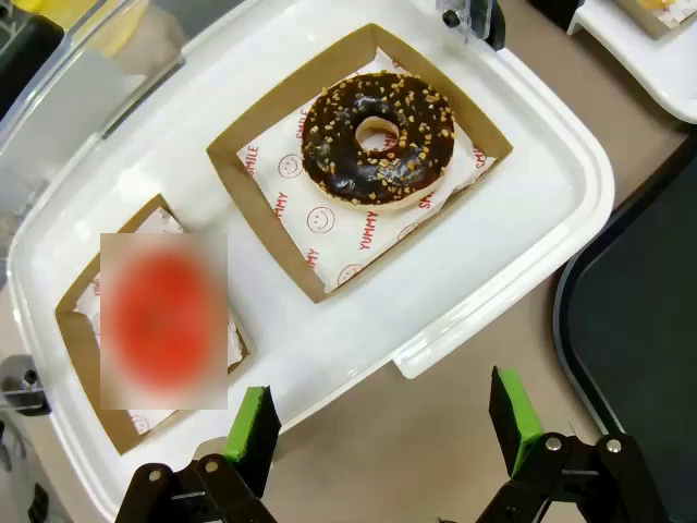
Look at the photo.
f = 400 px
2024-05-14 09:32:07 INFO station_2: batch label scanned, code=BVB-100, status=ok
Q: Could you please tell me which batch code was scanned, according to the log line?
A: The code is BVB-100.
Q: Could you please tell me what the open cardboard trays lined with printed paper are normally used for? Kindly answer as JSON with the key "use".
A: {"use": "holding and serving food"}
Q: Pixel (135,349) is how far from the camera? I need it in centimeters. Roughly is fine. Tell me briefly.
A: 23 cm from the camera.
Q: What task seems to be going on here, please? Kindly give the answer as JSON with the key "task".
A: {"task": "A gripper seems to be handling or about to handle food in paper-lined cardboard trays"}
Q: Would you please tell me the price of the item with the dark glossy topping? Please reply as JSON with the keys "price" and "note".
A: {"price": null, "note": "Sorry, the price can't be told from the photo."}
